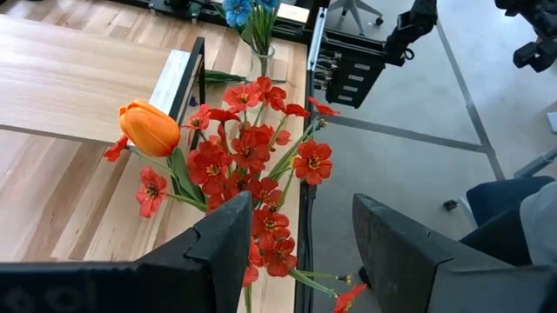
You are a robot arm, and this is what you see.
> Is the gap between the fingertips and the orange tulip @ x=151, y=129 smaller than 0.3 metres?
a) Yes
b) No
a) Yes
